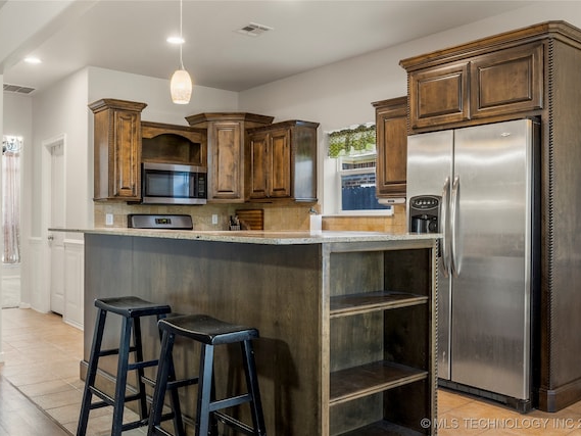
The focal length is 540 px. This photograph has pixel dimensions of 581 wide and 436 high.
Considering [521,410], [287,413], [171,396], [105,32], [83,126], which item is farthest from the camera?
[83,126]

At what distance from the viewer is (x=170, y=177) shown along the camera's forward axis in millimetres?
5763

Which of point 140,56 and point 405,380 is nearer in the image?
point 405,380

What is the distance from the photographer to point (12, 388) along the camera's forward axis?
3.65 meters

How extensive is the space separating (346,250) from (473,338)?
180 centimetres

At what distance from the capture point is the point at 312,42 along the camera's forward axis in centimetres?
484

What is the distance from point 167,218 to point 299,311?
409cm

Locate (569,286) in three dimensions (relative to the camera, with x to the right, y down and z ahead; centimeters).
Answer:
(177, 44, 348)

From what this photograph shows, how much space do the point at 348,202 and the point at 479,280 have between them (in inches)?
87.6

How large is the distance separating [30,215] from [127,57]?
9.61ft

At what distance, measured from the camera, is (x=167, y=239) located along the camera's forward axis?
3.00 metres

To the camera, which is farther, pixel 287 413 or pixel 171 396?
pixel 171 396

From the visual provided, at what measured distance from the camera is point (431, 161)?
384 centimetres

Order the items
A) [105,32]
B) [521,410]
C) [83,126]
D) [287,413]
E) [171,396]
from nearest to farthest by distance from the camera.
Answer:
[287,413] < [171,396] < [521,410] < [105,32] < [83,126]

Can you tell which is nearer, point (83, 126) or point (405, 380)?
point (405, 380)

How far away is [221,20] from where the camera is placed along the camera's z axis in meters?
4.31

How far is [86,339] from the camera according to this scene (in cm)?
383

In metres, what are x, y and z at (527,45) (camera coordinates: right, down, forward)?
(1.46, -1.07, 3.37)

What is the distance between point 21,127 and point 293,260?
596 cm

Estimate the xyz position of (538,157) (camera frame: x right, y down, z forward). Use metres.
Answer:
(1.55, -0.38, 3.41)

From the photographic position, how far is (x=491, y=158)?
3.49 meters

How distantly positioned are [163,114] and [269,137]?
1.27m

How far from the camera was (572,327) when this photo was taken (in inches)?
138
